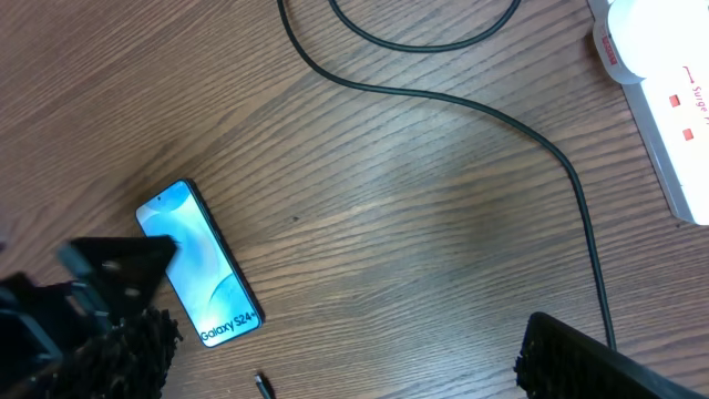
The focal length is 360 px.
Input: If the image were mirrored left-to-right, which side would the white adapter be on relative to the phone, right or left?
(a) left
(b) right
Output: a
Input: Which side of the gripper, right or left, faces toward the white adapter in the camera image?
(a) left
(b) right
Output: b
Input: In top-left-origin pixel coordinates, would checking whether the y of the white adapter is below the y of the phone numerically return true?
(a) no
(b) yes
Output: b
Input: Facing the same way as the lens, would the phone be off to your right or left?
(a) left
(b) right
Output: a
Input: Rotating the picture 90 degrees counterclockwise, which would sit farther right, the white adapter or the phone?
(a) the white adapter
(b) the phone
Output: b
